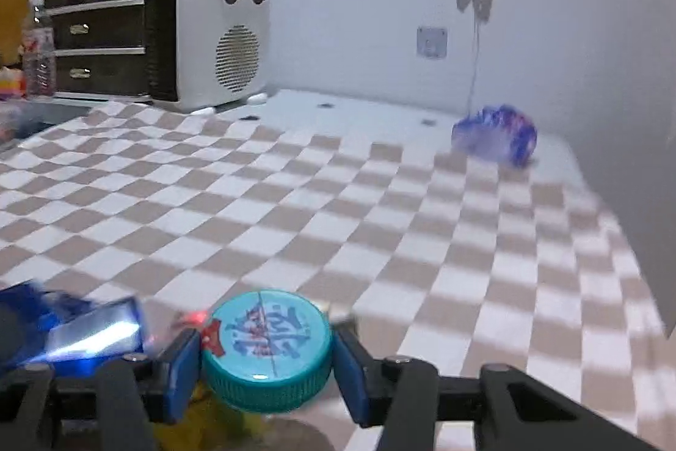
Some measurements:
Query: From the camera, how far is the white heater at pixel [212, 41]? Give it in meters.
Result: About 0.64 meters
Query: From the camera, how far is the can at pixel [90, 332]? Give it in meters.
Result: About 0.18 meters
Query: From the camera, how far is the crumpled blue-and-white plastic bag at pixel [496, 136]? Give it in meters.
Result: About 0.49 meters
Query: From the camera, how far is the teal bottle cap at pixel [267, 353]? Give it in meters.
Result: About 0.12 meters
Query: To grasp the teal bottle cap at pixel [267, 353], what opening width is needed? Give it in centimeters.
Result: About 4 centimeters
